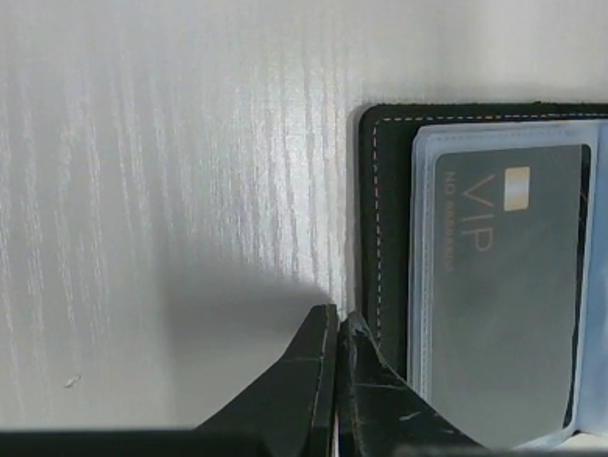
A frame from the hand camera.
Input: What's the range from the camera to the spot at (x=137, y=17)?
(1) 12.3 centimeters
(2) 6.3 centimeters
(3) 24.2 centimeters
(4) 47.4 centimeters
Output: (1)
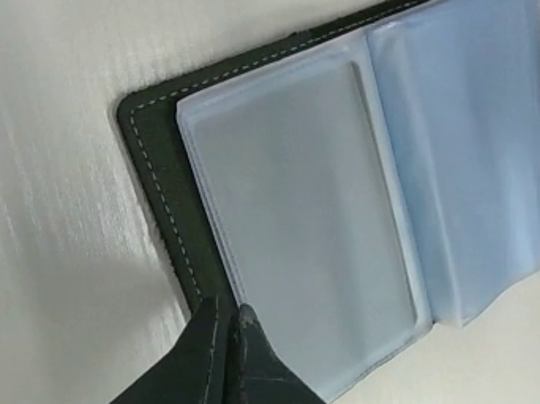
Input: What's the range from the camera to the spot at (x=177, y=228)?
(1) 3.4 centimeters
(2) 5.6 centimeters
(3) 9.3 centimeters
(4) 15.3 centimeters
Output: (4)
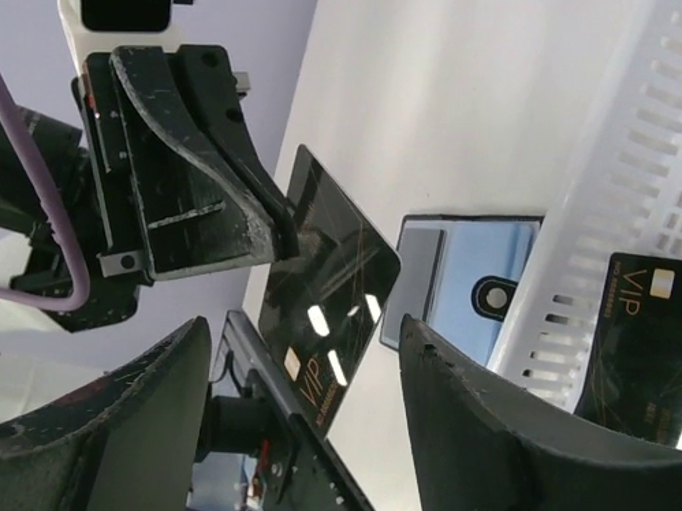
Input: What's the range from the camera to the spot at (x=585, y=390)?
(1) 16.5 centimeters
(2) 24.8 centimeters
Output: (2)
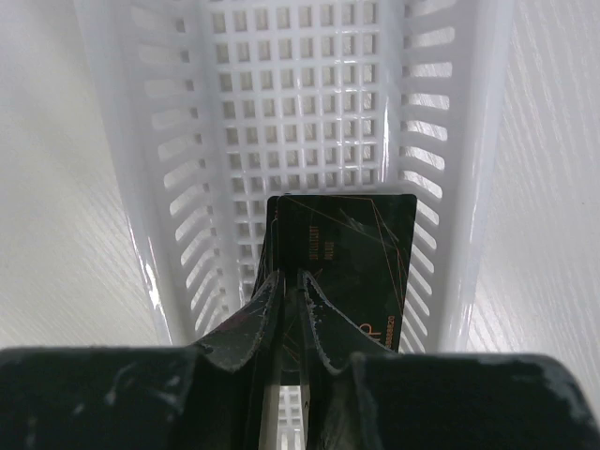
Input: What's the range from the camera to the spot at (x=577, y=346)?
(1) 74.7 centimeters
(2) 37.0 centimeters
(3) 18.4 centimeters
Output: (3)
